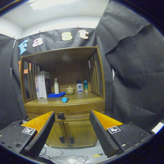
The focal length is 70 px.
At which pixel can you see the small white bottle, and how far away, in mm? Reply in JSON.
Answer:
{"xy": [79, 87], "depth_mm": 731}

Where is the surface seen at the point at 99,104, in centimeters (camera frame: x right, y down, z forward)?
(11.2, 15.5, 42.0)

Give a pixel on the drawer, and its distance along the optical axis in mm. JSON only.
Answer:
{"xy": [64, 112], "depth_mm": 400}

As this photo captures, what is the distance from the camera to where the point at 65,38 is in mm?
1014

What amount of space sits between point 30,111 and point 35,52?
1.04 metres

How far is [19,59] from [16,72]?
25.9 cm

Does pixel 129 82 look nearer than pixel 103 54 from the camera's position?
Yes

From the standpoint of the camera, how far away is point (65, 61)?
668 mm

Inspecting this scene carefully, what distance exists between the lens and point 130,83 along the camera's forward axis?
69.2 cm

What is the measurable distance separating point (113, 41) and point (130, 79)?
1.953ft

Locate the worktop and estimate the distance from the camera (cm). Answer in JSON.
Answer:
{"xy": [81, 98], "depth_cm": 52.6}

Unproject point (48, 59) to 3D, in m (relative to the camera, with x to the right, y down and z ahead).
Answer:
(-0.282, -0.222, 0.555)

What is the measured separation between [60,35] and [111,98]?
1491mm

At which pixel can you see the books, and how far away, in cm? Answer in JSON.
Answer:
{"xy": [42, 84], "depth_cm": 58.1}

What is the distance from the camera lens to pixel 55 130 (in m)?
0.38

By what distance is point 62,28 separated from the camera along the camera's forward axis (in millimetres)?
997

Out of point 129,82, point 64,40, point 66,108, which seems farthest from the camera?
point 64,40

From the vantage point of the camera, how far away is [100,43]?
1.12 m

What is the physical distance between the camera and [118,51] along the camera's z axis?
748 millimetres

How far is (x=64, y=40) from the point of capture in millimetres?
1011

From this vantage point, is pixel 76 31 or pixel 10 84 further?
pixel 76 31
